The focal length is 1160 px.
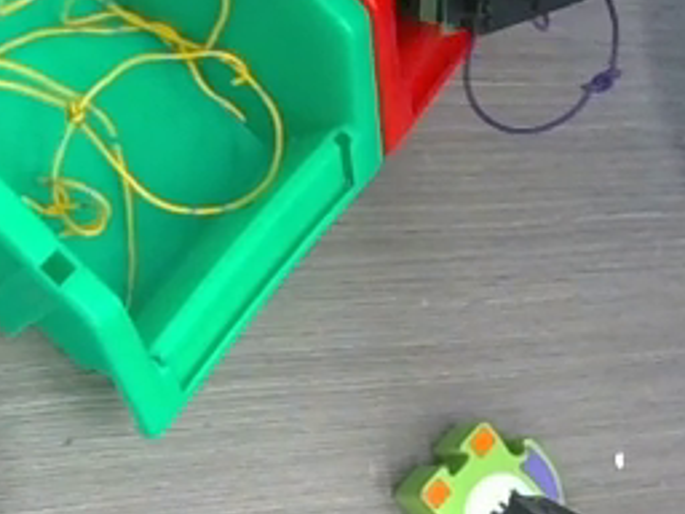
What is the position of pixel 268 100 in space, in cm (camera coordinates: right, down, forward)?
(-2.4, -4.8, 36.5)

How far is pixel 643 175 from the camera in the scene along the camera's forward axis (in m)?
0.472

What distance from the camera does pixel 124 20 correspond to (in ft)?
1.243

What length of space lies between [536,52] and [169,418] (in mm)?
217

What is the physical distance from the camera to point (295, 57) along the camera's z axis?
349 millimetres

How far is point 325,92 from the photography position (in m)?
0.352

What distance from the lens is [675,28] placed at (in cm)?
49.5

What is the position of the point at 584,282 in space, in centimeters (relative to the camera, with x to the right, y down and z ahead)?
(8.8, 1.0, 44.8)

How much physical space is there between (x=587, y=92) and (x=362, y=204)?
111 mm

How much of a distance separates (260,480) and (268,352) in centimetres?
4.3

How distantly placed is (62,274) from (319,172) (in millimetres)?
97

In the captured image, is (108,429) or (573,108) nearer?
(108,429)

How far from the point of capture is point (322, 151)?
35.5 cm

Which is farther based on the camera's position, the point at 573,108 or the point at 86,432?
the point at 573,108

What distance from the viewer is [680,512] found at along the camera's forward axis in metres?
0.446

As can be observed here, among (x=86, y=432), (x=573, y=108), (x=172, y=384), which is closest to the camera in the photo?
(x=172, y=384)

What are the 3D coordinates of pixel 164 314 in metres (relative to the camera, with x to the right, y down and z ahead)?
(-0.052, 0.017, 0.331)

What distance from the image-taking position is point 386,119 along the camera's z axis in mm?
369

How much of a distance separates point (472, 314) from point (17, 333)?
16.4cm

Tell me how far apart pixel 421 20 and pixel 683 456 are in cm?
21.3

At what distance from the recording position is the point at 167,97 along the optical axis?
382 mm

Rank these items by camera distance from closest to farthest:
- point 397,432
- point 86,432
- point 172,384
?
point 172,384, point 86,432, point 397,432

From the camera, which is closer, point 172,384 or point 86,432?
point 172,384
